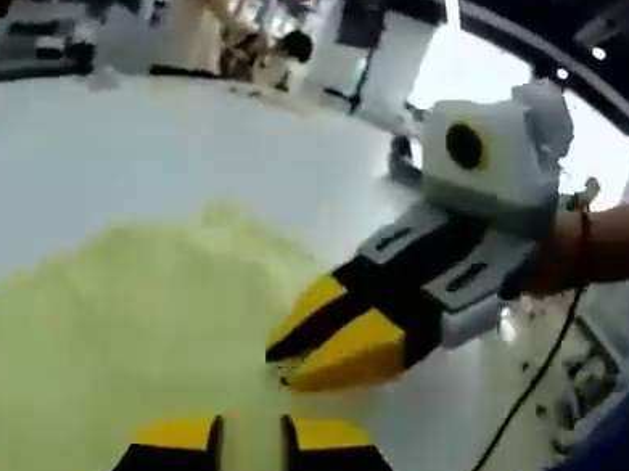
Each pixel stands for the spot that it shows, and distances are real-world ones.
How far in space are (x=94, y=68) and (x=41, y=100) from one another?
4.839 ft

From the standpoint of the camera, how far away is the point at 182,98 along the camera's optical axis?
819 mm

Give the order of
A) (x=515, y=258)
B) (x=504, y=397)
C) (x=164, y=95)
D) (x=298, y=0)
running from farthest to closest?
1. (x=298, y=0)
2. (x=164, y=95)
3. (x=504, y=397)
4. (x=515, y=258)

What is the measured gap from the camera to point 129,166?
36.2 centimetres

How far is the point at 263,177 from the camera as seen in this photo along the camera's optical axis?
0.475 metres

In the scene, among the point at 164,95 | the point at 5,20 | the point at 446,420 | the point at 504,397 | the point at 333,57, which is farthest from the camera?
the point at 333,57

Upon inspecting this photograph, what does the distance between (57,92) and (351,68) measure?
17.111 ft

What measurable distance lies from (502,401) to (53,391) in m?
0.336

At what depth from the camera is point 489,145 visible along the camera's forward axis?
14.4cm

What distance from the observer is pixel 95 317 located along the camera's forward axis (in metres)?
0.169

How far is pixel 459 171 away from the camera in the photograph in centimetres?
16.3

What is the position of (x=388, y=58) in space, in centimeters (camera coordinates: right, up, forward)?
(140.9, 307.1, 535.3)

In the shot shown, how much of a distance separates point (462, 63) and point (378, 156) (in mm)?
5309

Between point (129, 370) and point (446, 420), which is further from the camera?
point (446, 420)

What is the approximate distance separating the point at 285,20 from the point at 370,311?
4.590 meters

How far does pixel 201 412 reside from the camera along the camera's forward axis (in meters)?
0.149

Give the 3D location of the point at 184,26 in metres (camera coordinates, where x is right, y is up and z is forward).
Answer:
(-0.486, 0.884, 1.155)

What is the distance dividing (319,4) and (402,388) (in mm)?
5501

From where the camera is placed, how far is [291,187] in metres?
0.480

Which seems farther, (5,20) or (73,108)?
(5,20)

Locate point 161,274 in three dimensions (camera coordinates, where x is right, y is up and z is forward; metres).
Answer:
(-0.108, -0.027, 0.226)

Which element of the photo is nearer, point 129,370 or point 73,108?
point 129,370

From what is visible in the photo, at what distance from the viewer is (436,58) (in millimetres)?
5044
